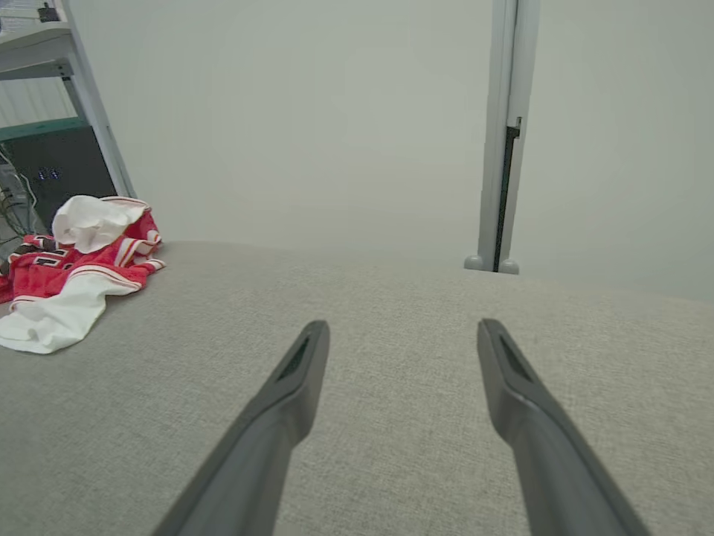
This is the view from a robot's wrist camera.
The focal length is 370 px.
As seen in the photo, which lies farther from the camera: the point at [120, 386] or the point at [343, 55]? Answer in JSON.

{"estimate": "point at [343, 55]"}

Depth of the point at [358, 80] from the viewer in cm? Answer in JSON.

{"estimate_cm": 71.8}

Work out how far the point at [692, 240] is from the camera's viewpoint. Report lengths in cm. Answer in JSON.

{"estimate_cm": 56.6}

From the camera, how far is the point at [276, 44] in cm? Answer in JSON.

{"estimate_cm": 76.1}

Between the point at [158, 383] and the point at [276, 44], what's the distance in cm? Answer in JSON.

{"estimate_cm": 70.6}

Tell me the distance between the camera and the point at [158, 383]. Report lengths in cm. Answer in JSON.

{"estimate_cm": 28.2}

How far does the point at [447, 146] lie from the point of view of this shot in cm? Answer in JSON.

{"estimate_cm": 69.4}

